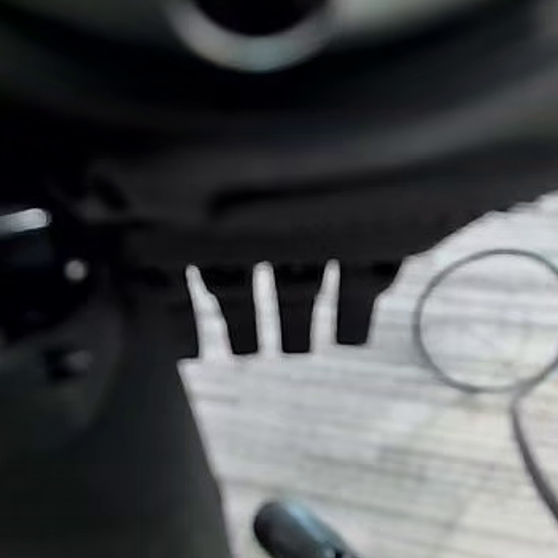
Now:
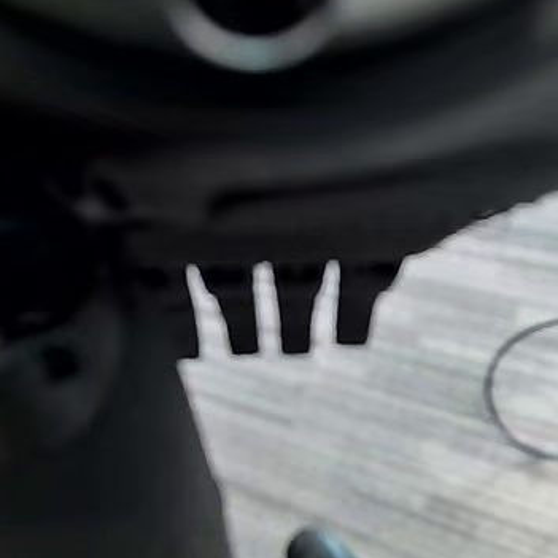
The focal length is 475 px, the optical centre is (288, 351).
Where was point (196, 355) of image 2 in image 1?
on the gripper
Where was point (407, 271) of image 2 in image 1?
hidden
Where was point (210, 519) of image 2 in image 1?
on the gripper
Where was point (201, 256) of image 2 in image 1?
on the gripper
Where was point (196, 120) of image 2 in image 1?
on the gripper
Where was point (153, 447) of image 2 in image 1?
on the gripper
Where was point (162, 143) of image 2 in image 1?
on the gripper
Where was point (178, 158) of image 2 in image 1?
on the gripper
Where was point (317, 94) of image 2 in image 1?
on the gripper
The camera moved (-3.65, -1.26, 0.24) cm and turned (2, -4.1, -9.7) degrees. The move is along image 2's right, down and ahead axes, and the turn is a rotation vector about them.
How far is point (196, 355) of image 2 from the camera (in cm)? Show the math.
In image 1: it moves with the camera, so can't triangulate
Depth ≈ 9.3 cm
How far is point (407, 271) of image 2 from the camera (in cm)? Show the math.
In image 1: hidden, so can't triangulate
Depth ≈ 63.3 cm
